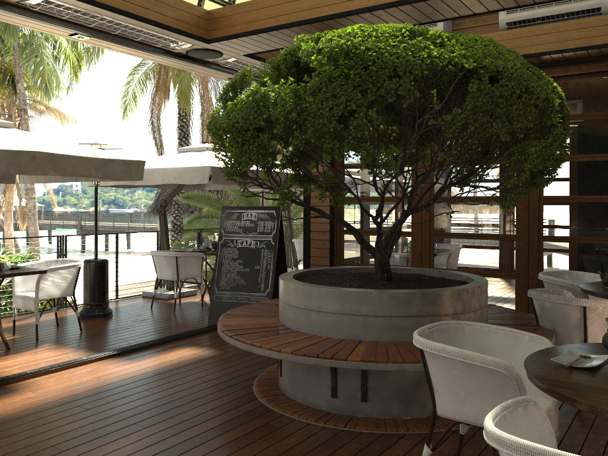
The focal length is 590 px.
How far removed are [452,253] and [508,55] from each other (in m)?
3.98

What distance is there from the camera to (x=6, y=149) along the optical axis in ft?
16.1

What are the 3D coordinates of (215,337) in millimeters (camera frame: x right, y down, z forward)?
(-939, 1162, 6270)

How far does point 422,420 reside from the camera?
3.85m

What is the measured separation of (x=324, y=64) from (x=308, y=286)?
5.02ft

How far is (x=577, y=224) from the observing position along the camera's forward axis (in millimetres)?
6433

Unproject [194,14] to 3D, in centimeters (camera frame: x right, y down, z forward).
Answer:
(-103, -200, 544)

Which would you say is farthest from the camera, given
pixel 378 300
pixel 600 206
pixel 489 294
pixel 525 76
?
pixel 489 294

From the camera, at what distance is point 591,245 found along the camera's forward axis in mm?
6366

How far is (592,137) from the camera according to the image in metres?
6.32

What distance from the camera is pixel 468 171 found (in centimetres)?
526

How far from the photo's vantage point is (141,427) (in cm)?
378

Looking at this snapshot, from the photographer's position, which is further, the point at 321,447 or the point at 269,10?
the point at 269,10

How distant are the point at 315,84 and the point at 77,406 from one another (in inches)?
109

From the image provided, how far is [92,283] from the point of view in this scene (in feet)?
23.9

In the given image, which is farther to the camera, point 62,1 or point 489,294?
point 489,294

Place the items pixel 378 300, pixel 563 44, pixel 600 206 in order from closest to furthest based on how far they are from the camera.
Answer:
pixel 378 300 < pixel 563 44 < pixel 600 206

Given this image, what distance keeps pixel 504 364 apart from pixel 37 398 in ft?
11.1

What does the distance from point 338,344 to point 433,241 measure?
3.91 m

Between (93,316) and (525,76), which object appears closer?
(525,76)

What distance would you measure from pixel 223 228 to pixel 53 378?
2.78 metres

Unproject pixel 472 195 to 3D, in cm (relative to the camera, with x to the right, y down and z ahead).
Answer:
(204, -39, 708)

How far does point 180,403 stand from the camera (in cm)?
423
